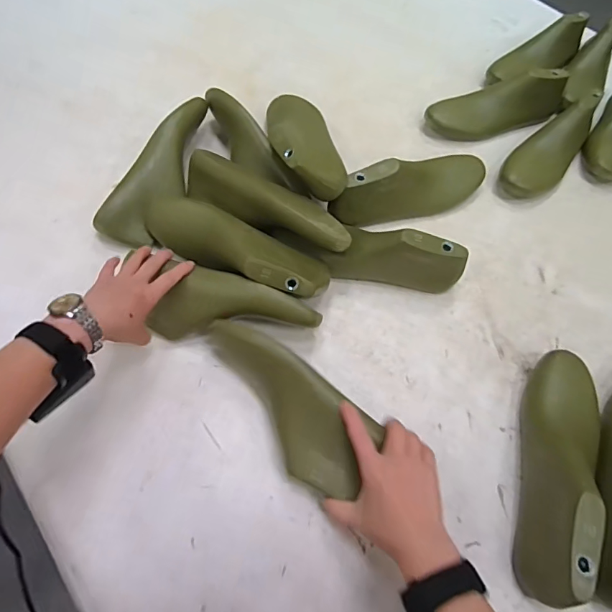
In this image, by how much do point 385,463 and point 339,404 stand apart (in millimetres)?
74

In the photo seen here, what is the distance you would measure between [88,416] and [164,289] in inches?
6.91

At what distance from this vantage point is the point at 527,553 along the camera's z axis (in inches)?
19.96

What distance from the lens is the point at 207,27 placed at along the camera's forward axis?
854 mm

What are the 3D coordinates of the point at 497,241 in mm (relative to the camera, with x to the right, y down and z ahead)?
(297, -105, 688)

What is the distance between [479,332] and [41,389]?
528 millimetres

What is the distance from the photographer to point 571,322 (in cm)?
64.6

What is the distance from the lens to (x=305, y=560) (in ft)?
1.677

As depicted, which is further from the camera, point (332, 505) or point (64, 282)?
point (64, 282)

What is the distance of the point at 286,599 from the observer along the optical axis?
0.497m

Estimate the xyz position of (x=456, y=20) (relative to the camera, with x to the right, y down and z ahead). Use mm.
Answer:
(340, -648, 924)

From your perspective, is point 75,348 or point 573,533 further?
point 573,533

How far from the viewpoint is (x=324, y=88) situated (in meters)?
0.800

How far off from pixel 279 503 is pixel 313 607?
97 millimetres

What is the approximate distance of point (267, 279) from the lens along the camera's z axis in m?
0.539

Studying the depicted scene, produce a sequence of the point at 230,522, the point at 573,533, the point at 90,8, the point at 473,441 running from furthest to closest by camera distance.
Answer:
1. the point at 90,8
2. the point at 473,441
3. the point at 230,522
4. the point at 573,533

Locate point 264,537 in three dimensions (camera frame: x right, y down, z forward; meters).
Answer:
(-0.045, 0.241, 0.515)

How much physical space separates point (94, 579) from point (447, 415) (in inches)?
16.69

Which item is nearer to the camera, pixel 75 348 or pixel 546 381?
pixel 75 348

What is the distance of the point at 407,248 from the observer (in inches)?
22.74

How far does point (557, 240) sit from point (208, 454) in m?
0.598

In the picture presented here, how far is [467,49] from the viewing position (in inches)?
34.81

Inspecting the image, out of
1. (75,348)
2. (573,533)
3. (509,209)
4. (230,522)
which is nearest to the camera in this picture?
(75,348)
